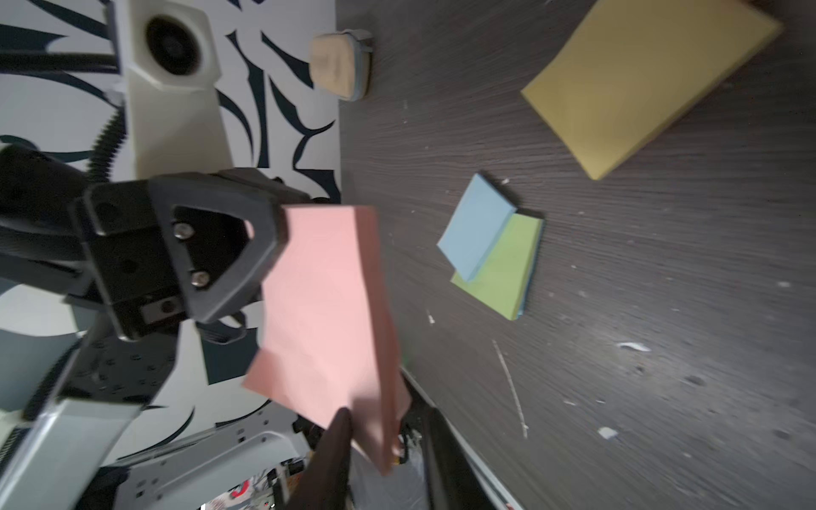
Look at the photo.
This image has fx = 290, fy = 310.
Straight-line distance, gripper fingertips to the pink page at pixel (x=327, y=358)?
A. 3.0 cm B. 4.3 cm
A
